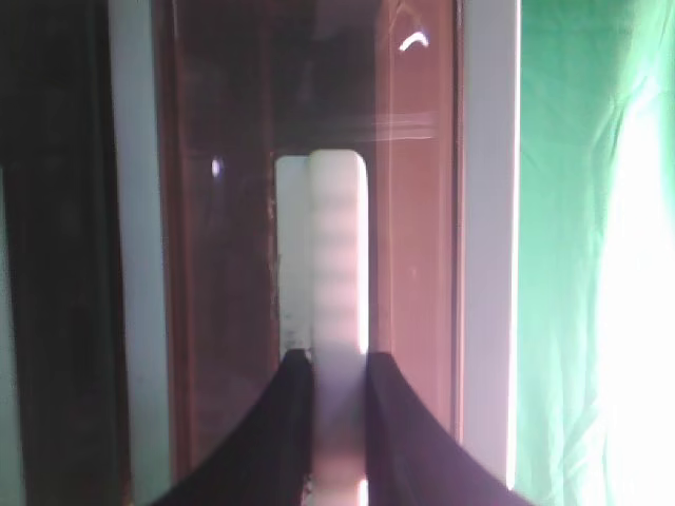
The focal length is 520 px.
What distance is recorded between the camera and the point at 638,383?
387mm

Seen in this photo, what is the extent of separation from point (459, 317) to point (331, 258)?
0.050m

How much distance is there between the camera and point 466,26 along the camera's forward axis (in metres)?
0.130

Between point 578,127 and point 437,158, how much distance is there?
0.855 feet

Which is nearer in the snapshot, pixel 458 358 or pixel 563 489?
pixel 458 358

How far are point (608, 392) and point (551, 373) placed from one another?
0.149 feet

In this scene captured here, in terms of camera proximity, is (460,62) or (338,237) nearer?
(338,237)

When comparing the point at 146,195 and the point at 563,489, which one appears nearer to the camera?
the point at 146,195

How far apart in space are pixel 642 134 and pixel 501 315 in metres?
0.287

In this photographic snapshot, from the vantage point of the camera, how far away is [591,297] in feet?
1.220

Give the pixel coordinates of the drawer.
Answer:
[410, 211]

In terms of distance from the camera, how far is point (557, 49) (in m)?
0.346

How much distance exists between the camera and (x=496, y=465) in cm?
14.5

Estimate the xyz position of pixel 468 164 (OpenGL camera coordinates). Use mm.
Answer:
(33, 18, -134)

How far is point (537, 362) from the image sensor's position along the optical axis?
1.254 ft

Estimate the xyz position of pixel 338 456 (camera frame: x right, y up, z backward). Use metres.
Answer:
(0.000, -0.045, -0.105)

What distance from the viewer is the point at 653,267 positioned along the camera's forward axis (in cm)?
37.5

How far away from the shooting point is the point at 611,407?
388 mm
